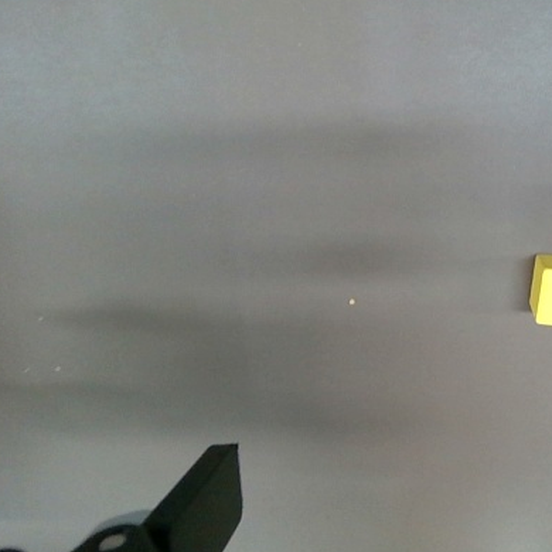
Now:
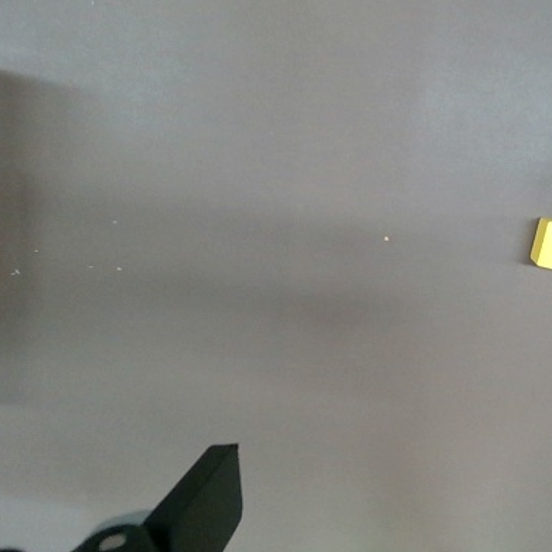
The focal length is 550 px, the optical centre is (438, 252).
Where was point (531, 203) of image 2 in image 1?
[524, 237]
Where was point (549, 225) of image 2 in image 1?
[546, 273]
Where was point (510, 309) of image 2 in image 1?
[514, 363]
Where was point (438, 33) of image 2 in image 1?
[374, 41]
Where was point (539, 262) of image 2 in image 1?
[539, 318]
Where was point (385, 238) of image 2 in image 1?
[351, 301]
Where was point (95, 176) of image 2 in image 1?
[7, 270]
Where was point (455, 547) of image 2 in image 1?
out of view
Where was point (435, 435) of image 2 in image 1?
[446, 506]
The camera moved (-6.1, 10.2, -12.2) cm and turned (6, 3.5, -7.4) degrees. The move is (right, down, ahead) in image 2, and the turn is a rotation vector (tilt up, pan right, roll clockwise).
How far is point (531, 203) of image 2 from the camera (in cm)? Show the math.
Same point in image 1: (524, 237)
Lens distortion: small
Without the rotation = (524, 237) rotated by (-6, -3.5, 7.4) degrees = (488, 303)
Disparity in y = 303 − 203 = 100 px
Pixels from centre = 303 − 252 = 51 px
Depth = (focal length × move down − pixels from centre × move ahead) / disparity = (550 × 10.2 − 51 × (-12.2)) / 100 = (5610 − (-622.2)) / 100 = 6232.2 / 100 = 62.3 cm
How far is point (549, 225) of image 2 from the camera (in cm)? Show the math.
Same point in image 1: (546, 273)
Lens distortion: small
Without the rotation = (546, 273) rotated by (-6, -3.5, 7.4) degrees = (505, 342)
Disparity in y = 342 − 225 = 117 px
Pixels from centre = 342 − 252 = 90 px
Depth = (focal length × move down − pixels from centre × move ahead) / disparity = (550 × 10.2 − 90 × (-12.2)) / 117 = (5610 − (-1098)) / 117 = 6708 / 117 = 57.3 cm
